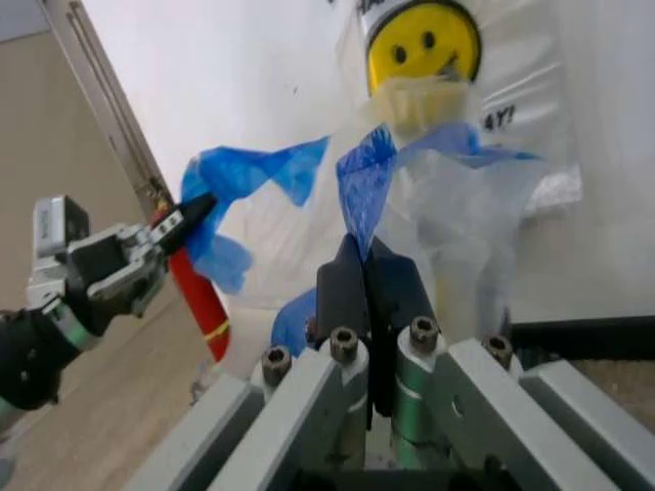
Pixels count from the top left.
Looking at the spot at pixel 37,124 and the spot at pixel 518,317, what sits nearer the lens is the spot at pixel 518,317.
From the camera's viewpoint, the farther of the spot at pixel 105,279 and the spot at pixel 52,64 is the spot at pixel 52,64.
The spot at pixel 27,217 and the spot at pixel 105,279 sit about 2019 mm from each other.
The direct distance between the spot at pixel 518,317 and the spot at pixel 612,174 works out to 198 mm.
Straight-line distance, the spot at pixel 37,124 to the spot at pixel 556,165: 2354 mm.
